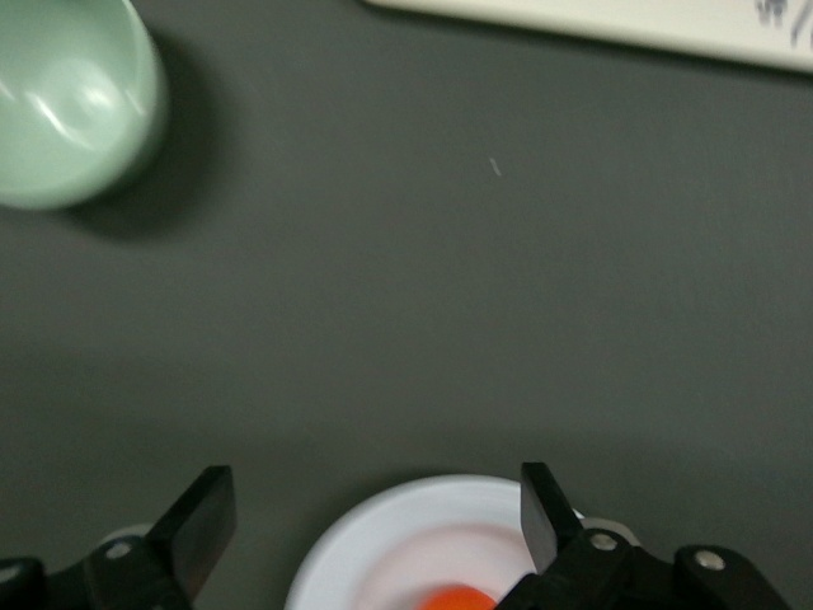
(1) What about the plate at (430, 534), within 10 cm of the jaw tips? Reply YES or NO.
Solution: NO
